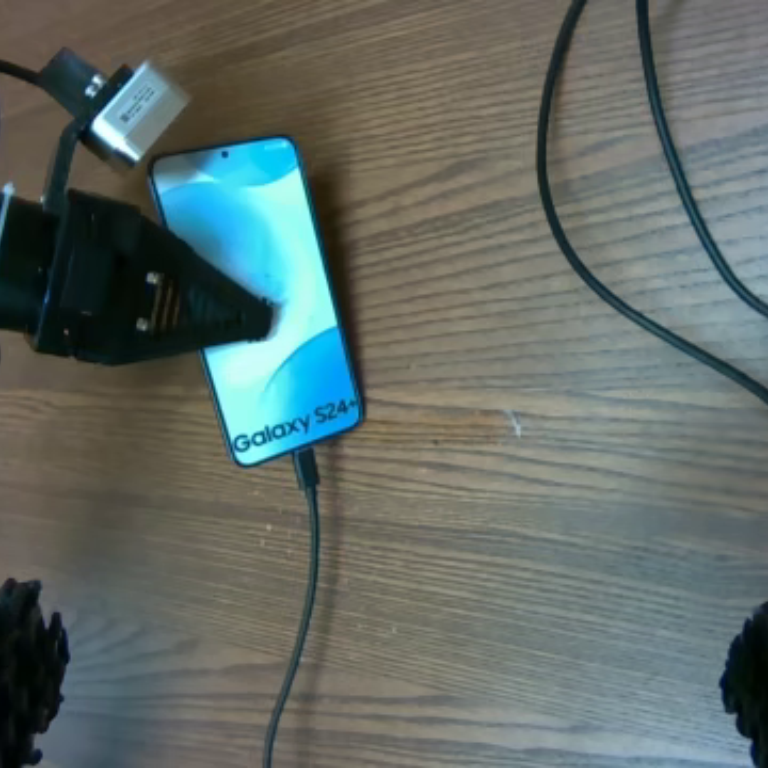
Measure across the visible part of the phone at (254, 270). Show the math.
Real size: about 16.1 cm
Edges: (219, 148), (305, 445)
Size in the image = sqrt((305 - 219)^2 + (445 - 148)^2) = 309 px
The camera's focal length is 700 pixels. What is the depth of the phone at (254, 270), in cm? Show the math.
Distance from the camera = focal length * real size / size in the image = 700 * 16.1 / 309 = 36.5 cm
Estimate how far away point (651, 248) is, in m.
0.319
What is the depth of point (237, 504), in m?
0.432
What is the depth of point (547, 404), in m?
0.343
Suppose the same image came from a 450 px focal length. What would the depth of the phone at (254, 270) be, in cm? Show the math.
Distance from the camera = focal length * real size / size in the image = 450 * 16.1 / 309 = 23.4 cm
